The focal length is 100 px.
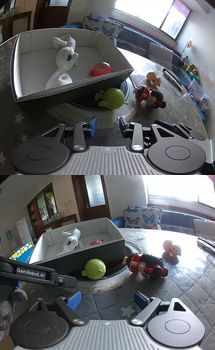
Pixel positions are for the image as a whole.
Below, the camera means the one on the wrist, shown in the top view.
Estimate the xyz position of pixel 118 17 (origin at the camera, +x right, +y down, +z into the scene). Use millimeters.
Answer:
(255, -1703, 1999)

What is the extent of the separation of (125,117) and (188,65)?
2448 mm

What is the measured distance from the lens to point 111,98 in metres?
0.21

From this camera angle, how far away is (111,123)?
20.2 cm

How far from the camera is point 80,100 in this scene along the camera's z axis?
0.721 ft

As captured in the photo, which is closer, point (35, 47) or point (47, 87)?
point (47, 87)

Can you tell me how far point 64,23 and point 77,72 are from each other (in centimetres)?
204.0

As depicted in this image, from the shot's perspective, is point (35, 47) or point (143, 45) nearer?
point (35, 47)

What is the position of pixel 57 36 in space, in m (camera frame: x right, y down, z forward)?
(-0.143, -0.149, 0.234)

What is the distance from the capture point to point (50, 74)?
0.21 m

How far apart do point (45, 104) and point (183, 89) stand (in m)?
0.68

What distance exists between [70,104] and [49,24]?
2427mm

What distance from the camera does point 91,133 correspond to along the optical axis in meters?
0.10

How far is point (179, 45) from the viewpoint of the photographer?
214.7cm

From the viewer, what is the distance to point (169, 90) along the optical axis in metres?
0.42

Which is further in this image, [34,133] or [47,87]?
[47,87]

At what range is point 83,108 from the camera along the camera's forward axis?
207 millimetres
